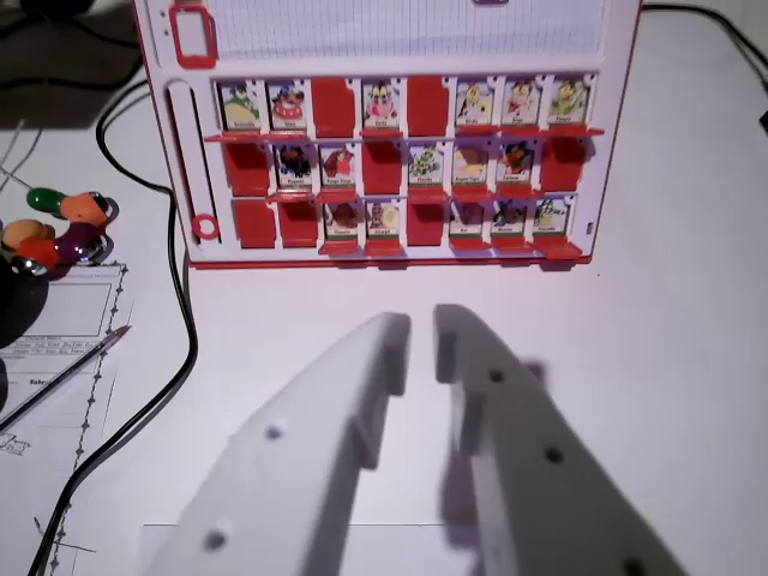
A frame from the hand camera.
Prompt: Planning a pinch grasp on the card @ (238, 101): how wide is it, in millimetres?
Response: I'd estimate 24 millimetres.

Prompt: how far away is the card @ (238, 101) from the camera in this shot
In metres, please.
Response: It's about 0.274 metres away.

